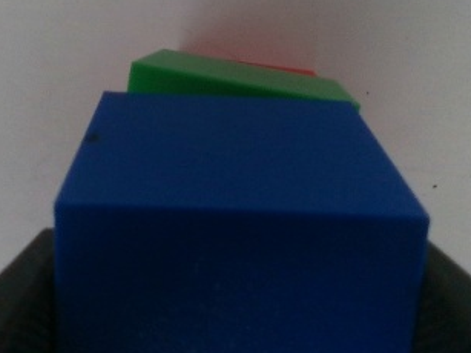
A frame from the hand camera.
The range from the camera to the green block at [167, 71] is 0.168 m.
